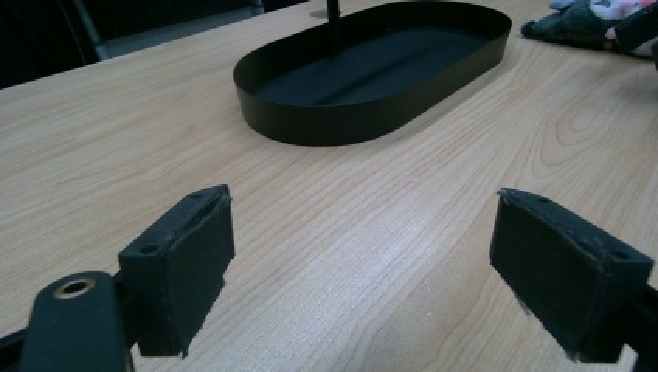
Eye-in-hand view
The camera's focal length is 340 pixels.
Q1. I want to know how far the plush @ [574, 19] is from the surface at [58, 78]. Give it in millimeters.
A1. roughly 549 mm

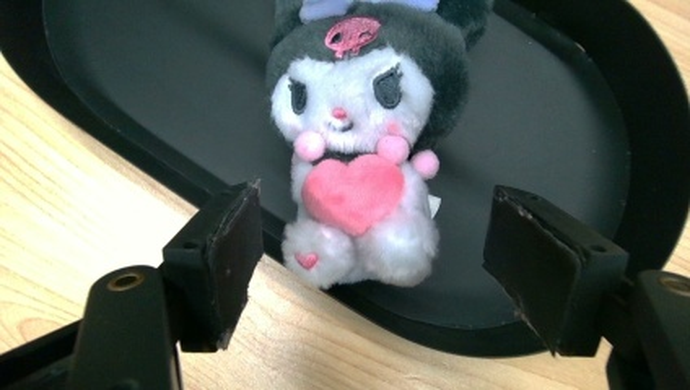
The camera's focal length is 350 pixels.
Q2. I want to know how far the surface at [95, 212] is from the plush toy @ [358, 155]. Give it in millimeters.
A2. roughly 130 mm

